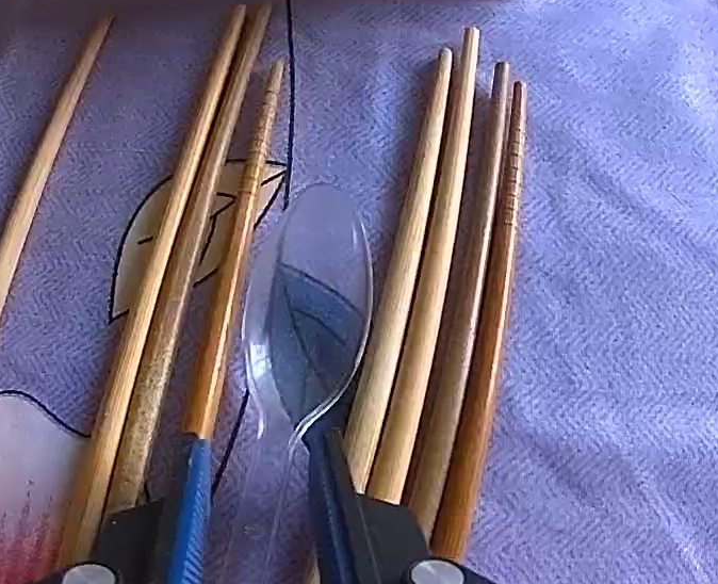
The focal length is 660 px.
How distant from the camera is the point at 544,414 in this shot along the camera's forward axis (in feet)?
0.45

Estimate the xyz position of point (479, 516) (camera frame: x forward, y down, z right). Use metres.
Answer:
(0.131, 0.046, 0.026)

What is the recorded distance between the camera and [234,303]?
14.5cm

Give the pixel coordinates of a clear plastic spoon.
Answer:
(307, 301)

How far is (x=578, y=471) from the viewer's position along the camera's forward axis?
0.435ft

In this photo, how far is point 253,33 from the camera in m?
0.17

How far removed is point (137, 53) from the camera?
6.84 inches

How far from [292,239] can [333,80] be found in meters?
0.05

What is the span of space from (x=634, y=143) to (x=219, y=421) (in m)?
0.12

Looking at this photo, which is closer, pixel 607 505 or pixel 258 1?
pixel 607 505

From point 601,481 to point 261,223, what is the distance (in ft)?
0.32

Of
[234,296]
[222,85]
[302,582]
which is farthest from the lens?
[222,85]

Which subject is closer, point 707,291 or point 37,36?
point 707,291

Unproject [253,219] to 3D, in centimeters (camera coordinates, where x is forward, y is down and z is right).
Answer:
(15.2, -1.7, -2.5)

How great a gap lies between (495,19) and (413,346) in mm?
100

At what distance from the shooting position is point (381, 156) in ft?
0.52

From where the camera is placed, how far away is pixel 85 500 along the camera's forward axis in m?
0.13

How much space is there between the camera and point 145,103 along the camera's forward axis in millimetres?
167
